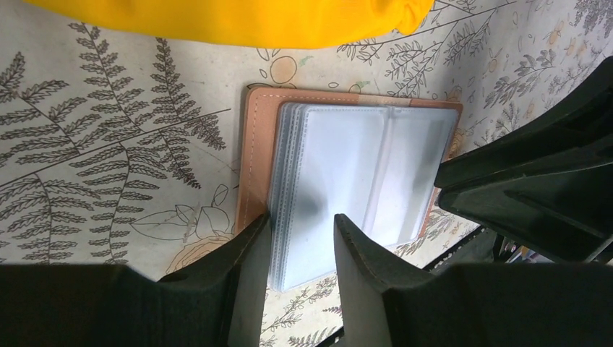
Operator: how far are the fingertips from the card holder near (358, 153)? [cm] Format: JSON
Robot: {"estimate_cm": 4.2}
Operator: how far are the fingertips from the yellow cloth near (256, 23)? [cm] Format: JSON
Robot: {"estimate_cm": 8.7}
